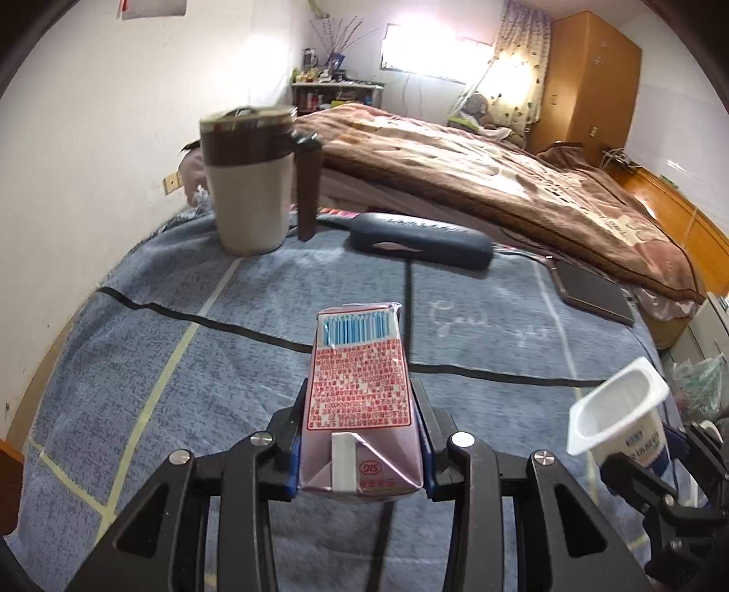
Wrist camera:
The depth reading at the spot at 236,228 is 22.6 centimeters.
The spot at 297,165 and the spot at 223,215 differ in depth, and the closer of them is the spot at 297,165.
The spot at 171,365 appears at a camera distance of 15.8 centimeters.
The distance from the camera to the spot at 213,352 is 17.2 centimeters.
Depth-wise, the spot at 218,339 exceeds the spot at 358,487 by 11.2 centimeters.
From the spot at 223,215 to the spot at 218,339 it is 11.6 centimeters.
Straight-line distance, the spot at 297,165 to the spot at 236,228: 8.3 centimeters.
